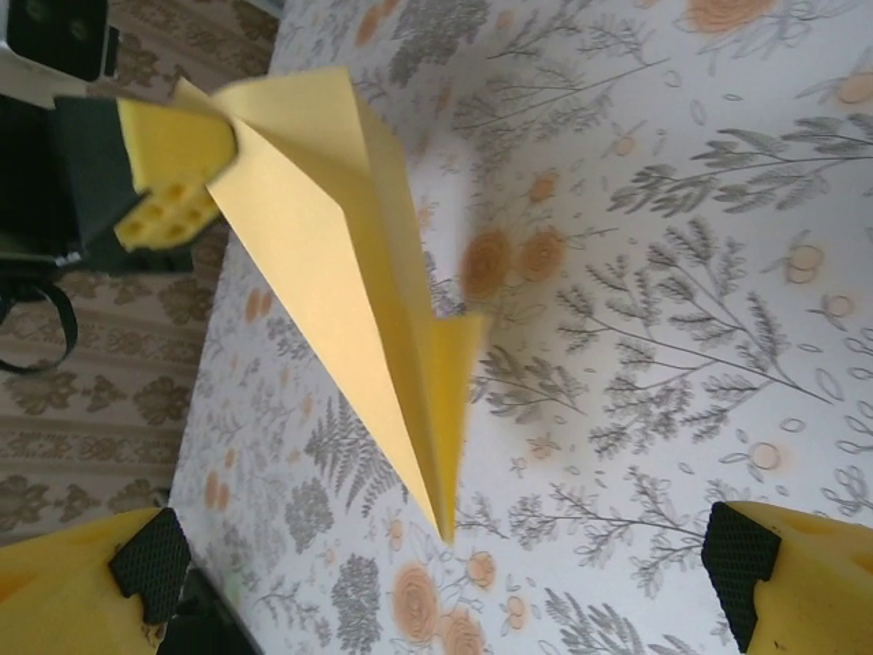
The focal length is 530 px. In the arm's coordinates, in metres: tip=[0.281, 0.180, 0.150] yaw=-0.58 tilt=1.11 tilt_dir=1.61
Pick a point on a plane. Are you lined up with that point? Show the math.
Plane: at (343, 272)
Spot straight below the gripper: (757, 526)
Gap right in the picture ≈ -0.078 m
Gap up in the picture ≈ 0.089 m
Picture right, in the arm's axes = (cos(yaw), sin(yaw)) = (cos(-0.58), sin(-0.58)) = (0.836, -0.548)
Picture up, in the arm's axes = (-sin(yaw), cos(yaw)) = (0.548, 0.836)
Move = gap right × picture right + gap up × picture up = -0.078 × (0.836, -0.548) + 0.089 × (0.548, 0.836) = (-0.016, 0.117) m
New position = tip + move = (0.281, 0.180) + (-0.016, 0.117) = (0.265, 0.297) m
Length of the move = √((-0.016)² + 0.117²) = 0.118 m
Lined up (within 0.02 m)? 0.118 ≥ 0.02, so no
